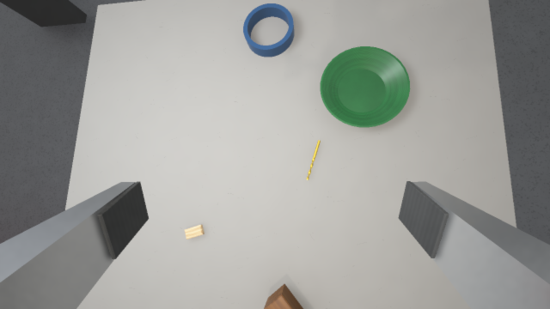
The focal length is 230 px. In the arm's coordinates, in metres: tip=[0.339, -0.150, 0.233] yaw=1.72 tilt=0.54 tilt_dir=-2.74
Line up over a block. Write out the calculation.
Block: pixel (194, 232)
Spot straight below the gripper: (301, 192)
Error right in the image: about -0.181 m
Error up in the image: about -0.067 m
Image right, in the arm's axes = (cos(yaw), sin(yaw)) = (cos(1.72), sin(1.72)) = (-0.149, 0.989)
Image up, in the arm's axes = (-sin(yaw), cos(yaw)) = (-0.989, -0.149)
Move = error right * image right + error up * image up = -0.181 * (-0.149, 0.989) + (-0.067) * (-0.989, -0.149) = (0.093, -0.169) m
Target = tip + move = (0.339, -0.150) + (0.093, -0.169) = (0.432, -0.319) m
Length of the move = sqrt(0.093^2 + (-0.169)^2) = 0.193 m
Lined up before moving (within 0.02 m)? 0.193 >= 0.02, so no
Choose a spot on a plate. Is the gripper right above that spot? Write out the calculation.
Plate: pixel (364, 87)
Spot straight below the gripper: (301, 192)
Error right in the image: about 0.112 m
Error up in the image: about 0.177 m
Image right, in the arm's axes = (cos(yaw), sin(yaw)) = (cos(1.72), sin(1.72)) = (-0.149, 0.989)
Image up, in the arm's axes = (-sin(yaw), cos(yaw)) = (-0.989, -0.149)
Move = error right * image right + error up * image up = 0.112 * (-0.149, 0.989) + 0.177 * (-0.989, -0.149) = (-0.192, 0.084) m
Target = tip + move = (0.339, -0.150) + (-0.192, 0.084) = (0.147, -0.066) m
Length of the move = sqrt((-0.192)^2 + 0.084^2) = 0.210 m
Lined up (within 0.02 m)? 0.210 >= 0.02, so no
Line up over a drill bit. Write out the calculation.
Drill bit: pixel (314, 158)
Spot straight below the gripper: (301, 192)
Error right in the image: about 0.023 m
Error up in the image: about 0.057 m
Image right, in the arm's axes = (cos(yaw), sin(yaw)) = (cos(1.72), sin(1.72)) = (-0.149, 0.989)
Image up, in the arm's axes = (-sin(yaw), cos(yaw)) = (-0.989, -0.149)
Move = error right * image right + error up * image up = 0.023 * (-0.149, 0.989) + 0.057 * (-0.989, -0.149) = (-0.060, 0.014) m
Target = tip + move = (0.339, -0.150) + (-0.060, 0.014) = (0.279, -0.136) m
Length of the move = sqrt((-0.060)^2 + 0.014^2) = 0.062 m
Lined up before moving (within 0.02 m)? 0.062 >= 0.02, so no
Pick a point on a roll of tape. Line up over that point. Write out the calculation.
Roll of tape: pixel (263, 15)
Spot straight below the gripper: (301, 192)
Error right in the image: about -0.064 m
Error up in the image: about 0.332 m
Image right, in the arm's axes = (cos(yaw), sin(yaw)) = (cos(1.72), sin(1.72)) = (-0.149, 0.989)
Image up, in the arm's axes = (-sin(yaw), cos(yaw)) = (-0.989, -0.149)
Move = error right * image right + error up * image up = -0.064 * (-0.149, 0.989) + 0.332 * (-0.989, -0.149) = (-0.319, -0.113) m
Target = tip + move = (0.339, -0.150) + (-0.319, -0.113) = (0.020, -0.263) m
Length of the move = sqrt((-0.319)^2 + (-0.113)^2) = 0.338 m
Lined up before moving (within 0.02 m)? 0.338 >= 0.02, so no
